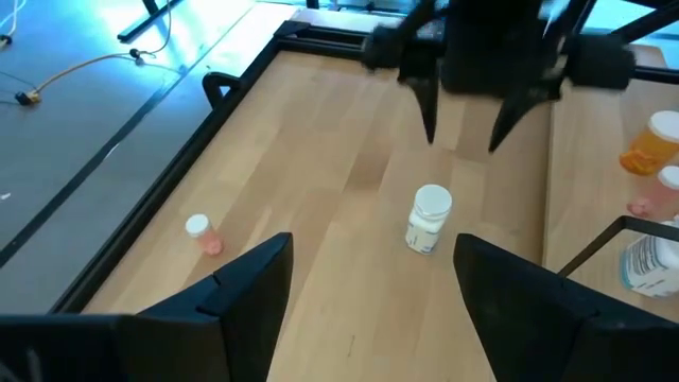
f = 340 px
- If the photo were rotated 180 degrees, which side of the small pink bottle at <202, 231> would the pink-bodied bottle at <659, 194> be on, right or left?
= left
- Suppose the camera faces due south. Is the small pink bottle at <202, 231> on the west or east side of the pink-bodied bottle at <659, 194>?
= east
